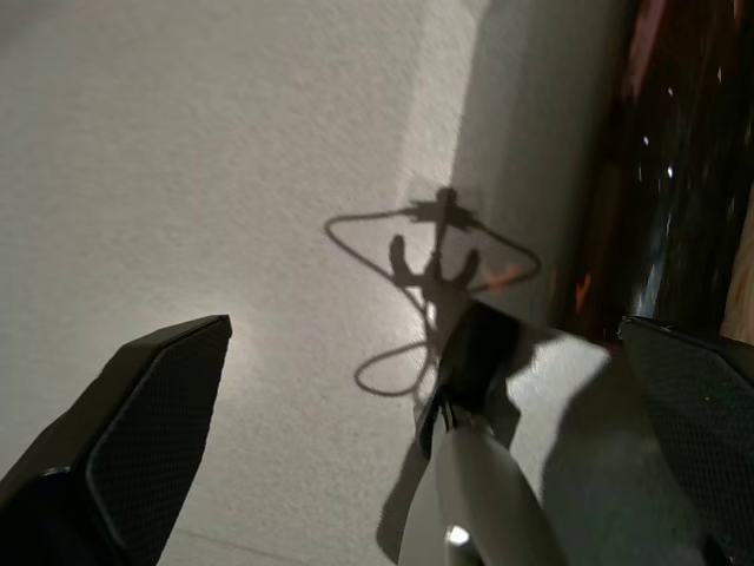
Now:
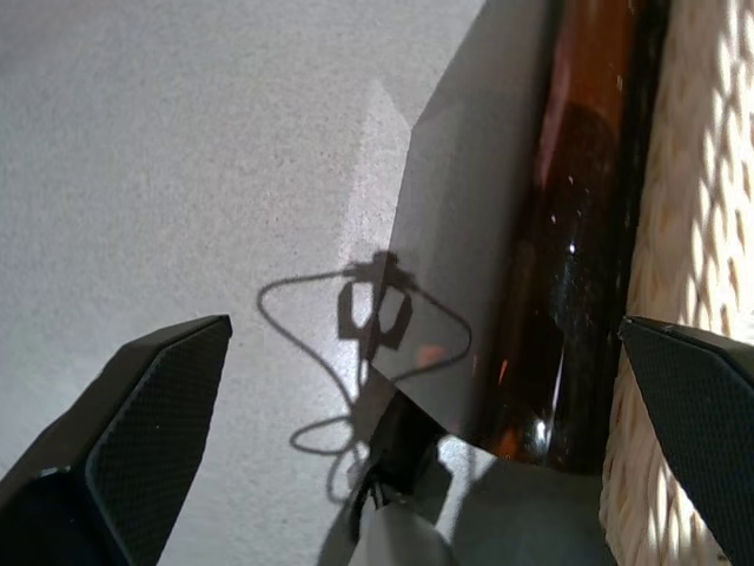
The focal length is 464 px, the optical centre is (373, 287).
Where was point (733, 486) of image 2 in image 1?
on the gripper
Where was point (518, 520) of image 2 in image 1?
[593, 439]
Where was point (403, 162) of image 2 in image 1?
[468, 63]
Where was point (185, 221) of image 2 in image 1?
[244, 143]
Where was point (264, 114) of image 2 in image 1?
[316, 22]
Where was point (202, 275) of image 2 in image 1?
[264, 198]
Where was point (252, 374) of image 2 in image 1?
[318, 295]
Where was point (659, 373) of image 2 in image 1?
on the gripper
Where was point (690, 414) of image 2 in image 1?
on the gripper
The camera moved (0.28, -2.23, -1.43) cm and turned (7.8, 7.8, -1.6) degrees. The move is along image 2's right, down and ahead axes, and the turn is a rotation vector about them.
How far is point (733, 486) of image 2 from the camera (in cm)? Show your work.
Match in image 1: it moves with the camera, so can't triangulate
Depth ~ 7.5 cm
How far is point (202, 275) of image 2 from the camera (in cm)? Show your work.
Match in image 1: (264, 198)
Lens distortion: small
With the camera's turn undone = (264, 198) rotated by (-7.8, -7.8, 1.6) degrees = (199, 256)
Disparity in y = 256 - 275 = -19 px
Pixels from centre = 256 - 287 = -31 px
Depth = (focal length * move down - pixels from centre * move ahead) / disparity = (464 * (-2.23) - (-31) * (-1.43)) / (-19) = (-1034.72 - 44.33) / (-19) = -1079.05 / (-19) = 56.8 cm
